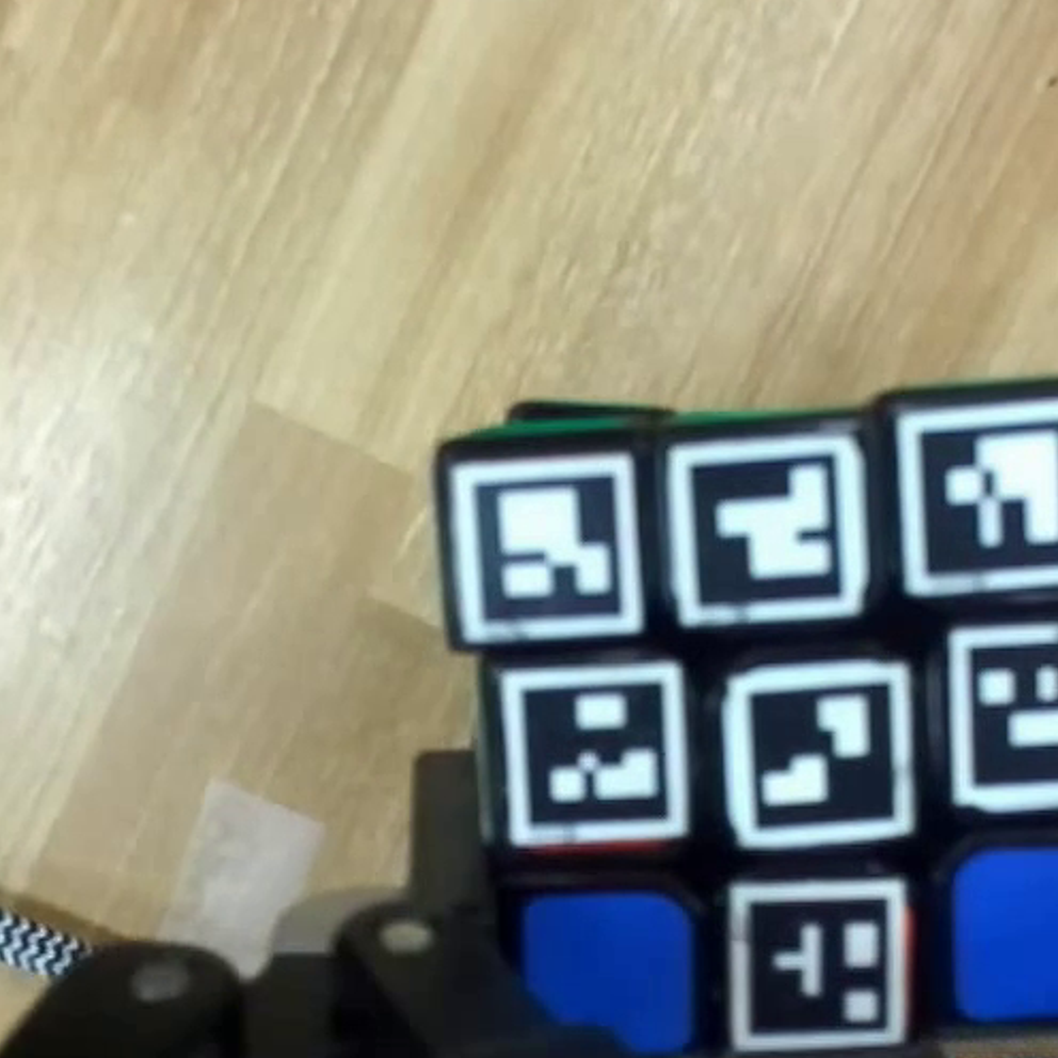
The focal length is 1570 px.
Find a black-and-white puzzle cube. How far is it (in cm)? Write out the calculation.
Pixel: (1042, 707)
Endpoints: (1035, 621), (1049, 808)
Size in pixels = sqrt((1049 - 1035)**2 + (808 - 621)**2) = 188 px
Real size ~ 1.6 cm
Distance from the camera = focal length * real size / size in pixels = 1570 * 1.6 / 188 = 13.4 cm
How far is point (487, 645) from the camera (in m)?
0.13
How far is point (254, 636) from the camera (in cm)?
23.1
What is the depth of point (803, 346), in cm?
22.2
